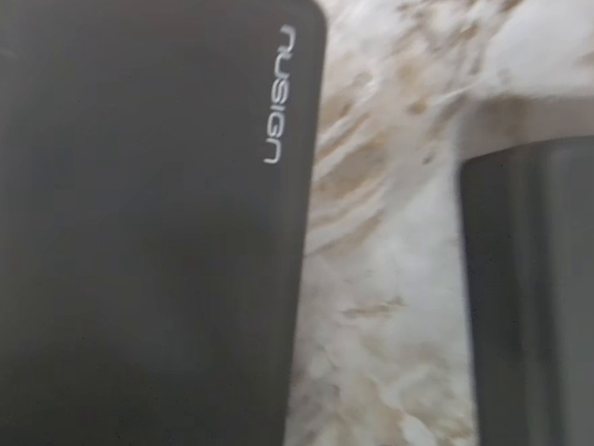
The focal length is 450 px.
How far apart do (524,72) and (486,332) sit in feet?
0.253

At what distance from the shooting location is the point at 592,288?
0.138 m

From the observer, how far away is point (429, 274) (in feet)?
0.490

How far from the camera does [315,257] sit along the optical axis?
131mm

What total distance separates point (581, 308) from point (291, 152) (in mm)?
79

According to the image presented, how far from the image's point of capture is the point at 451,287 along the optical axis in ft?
0.502

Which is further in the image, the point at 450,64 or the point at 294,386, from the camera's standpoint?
the point at 450,64

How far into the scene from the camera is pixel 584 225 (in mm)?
138

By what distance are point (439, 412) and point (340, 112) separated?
0.281 feet

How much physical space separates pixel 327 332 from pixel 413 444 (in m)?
0.041

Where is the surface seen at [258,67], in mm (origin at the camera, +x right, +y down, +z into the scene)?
(-10, -34, 108)

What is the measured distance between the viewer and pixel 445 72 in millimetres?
154

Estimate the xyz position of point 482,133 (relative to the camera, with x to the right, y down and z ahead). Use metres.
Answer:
(0.052, -0.025, 0.160)

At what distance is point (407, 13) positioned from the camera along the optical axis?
0.485ft

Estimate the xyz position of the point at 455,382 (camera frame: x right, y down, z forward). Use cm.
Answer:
(4.3, 4.3, 15.3)

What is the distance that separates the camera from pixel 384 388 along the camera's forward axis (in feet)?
0.462

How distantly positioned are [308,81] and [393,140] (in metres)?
0.035

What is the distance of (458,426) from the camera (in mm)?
153
